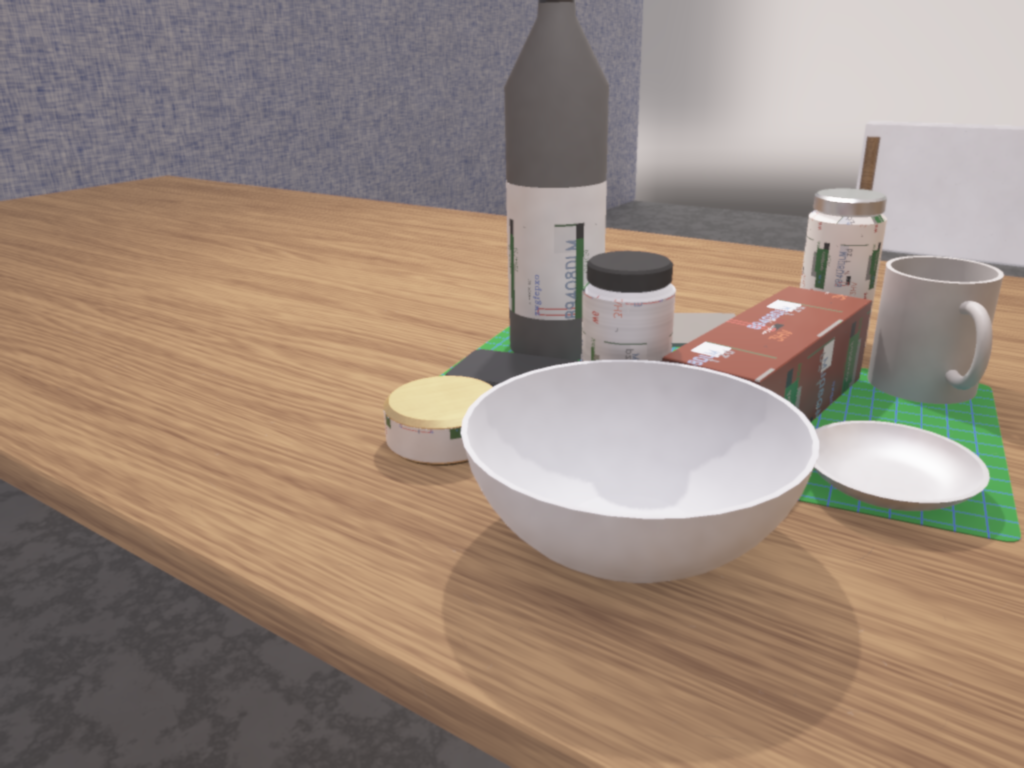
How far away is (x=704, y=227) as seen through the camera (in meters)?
4.686

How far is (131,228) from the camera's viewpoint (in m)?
1.305

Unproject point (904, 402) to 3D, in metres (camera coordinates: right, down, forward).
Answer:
(0.309, 0.015, 0.629)

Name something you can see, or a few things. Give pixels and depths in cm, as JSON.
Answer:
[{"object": "mug", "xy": [934, 328], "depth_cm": 60.4}]

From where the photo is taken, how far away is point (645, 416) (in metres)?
0.527

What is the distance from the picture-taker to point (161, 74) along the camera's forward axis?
2.604 m

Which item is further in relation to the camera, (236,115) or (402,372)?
(236,115)

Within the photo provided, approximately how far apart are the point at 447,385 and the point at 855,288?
0.371 m

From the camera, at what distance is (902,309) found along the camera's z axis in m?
0.617

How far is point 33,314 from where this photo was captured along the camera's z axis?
88.8 cm

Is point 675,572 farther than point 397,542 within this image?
No

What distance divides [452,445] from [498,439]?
6.2cm

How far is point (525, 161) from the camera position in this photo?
662 millimetres

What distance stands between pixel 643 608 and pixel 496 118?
3962 mm

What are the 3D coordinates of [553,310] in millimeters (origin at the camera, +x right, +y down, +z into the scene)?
(37, -65, 703)

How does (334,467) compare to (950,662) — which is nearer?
(950,662)

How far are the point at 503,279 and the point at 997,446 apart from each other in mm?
575

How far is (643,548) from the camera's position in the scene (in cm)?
36.5
